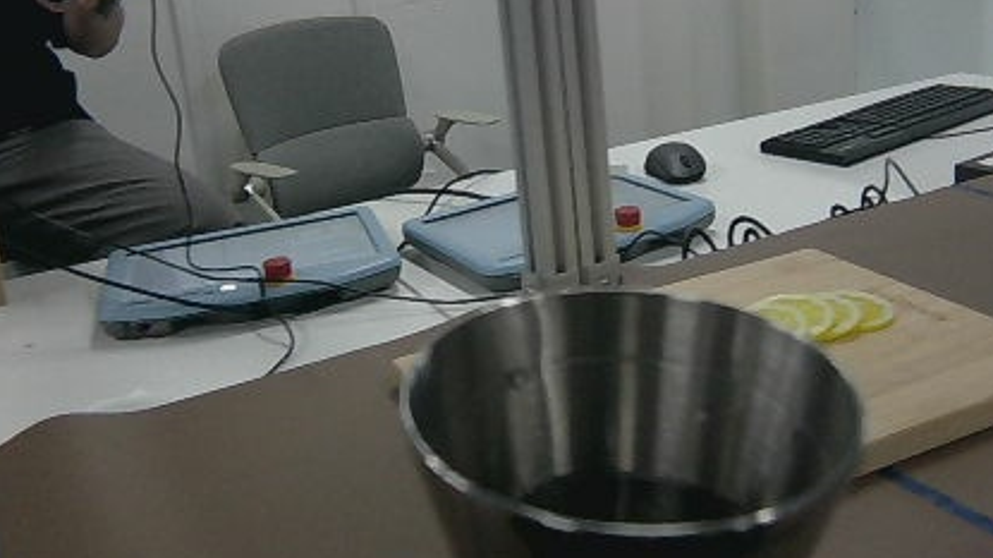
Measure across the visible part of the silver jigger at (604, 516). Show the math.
Real size ≈ 5.7 cm
Endpoints: (441, 516), (826, 516)
Size in the image = 826 - 441 = 385 px
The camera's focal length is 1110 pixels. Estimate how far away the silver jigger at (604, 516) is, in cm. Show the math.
Distance = focal length × real size / size in the image = 1110 × 5.7 / 385 = 16.4 cm
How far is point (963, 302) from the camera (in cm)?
74.4
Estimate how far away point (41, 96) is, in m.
1.546
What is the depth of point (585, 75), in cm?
75.8
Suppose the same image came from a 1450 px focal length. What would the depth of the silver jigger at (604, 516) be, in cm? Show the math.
Distance = focal length × real size / size in the image = 1450 × 5.7 / 385 = 21.5 cm
